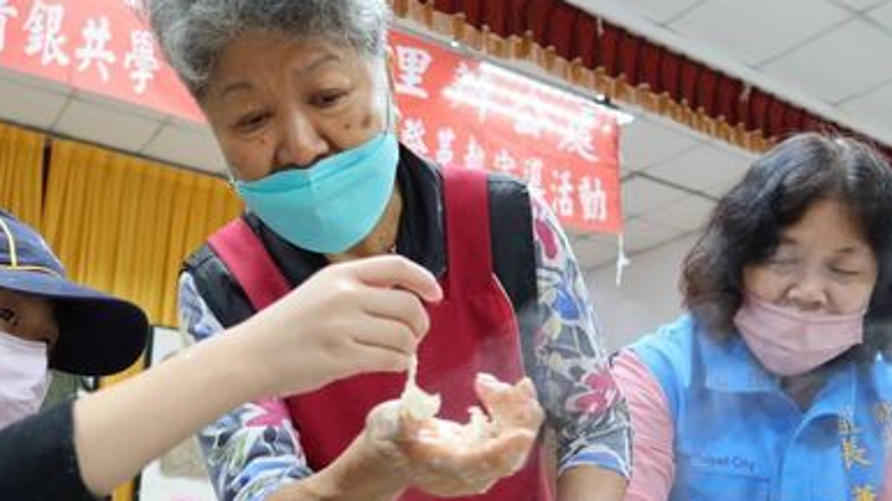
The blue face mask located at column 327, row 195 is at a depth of 95.2 centimetres.
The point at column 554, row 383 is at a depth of 105.0 centimetres.
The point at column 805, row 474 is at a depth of 116.2 centimetres.
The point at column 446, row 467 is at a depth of 72.9 centimetres.
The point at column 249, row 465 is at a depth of 92.0 centimetres.
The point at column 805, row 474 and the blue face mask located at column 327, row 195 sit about 54.9 centimetres from each other.
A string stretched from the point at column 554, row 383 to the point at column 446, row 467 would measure 34.3 centimetres.
